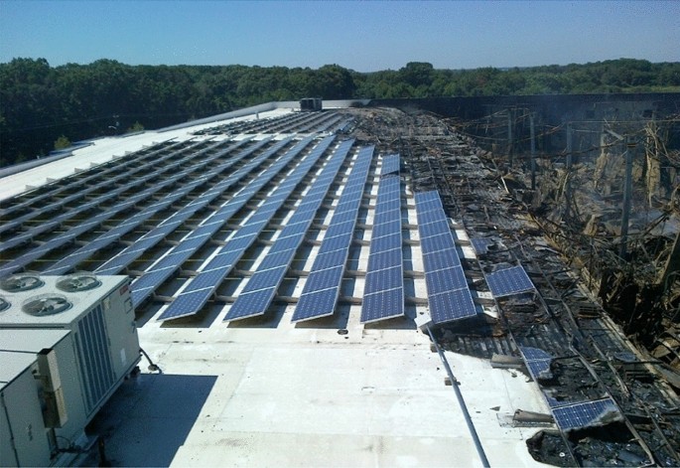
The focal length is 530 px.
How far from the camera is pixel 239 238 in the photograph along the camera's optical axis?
17.2 metres

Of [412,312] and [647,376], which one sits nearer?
[647,376]

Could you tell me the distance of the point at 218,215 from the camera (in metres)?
20.3

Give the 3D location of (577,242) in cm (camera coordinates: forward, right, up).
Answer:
(1678, 746, -28)

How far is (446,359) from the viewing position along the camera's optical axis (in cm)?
1034

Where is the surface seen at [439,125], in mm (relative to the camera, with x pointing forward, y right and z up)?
(47094, 8762, 9551)

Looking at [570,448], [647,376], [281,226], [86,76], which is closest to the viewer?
[570,448]

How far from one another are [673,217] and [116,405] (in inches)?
888

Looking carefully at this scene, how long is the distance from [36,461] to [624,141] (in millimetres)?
20134

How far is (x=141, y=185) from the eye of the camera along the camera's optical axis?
1032 inches

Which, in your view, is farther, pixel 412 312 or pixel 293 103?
pixel 293 103

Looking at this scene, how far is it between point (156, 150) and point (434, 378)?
101 ft

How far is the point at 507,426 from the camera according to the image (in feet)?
27.5

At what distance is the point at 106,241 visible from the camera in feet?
57.7

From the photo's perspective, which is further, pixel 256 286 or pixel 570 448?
pixel 256 286

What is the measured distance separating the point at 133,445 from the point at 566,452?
660 centimetres

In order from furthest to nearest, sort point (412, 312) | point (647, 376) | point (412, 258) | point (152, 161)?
point (152, 161)
point (412, 258)
point (412, 312)
point (647, 376)

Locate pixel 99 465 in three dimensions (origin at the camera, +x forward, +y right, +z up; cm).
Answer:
(800, -360, -347)

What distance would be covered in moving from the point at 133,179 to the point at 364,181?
40.5 feet

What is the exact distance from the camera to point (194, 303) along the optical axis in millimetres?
12625

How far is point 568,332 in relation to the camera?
10.9 metres

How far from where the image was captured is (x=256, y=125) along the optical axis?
48.9m

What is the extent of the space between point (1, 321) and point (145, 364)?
120 inches
